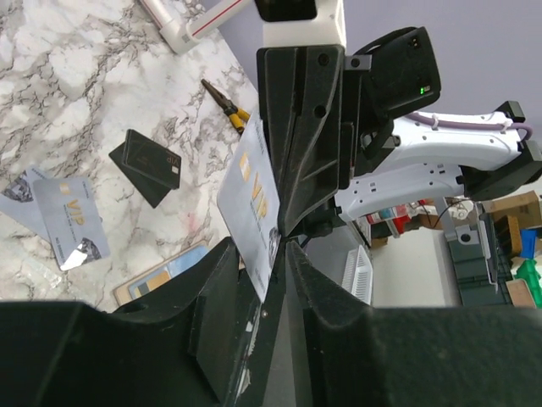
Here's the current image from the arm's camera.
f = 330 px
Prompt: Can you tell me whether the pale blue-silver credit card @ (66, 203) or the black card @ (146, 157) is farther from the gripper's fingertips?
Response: black card

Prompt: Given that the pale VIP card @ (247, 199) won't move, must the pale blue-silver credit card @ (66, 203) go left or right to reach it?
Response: right

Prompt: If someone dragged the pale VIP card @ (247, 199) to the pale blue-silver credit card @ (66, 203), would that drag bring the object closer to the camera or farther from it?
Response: farther

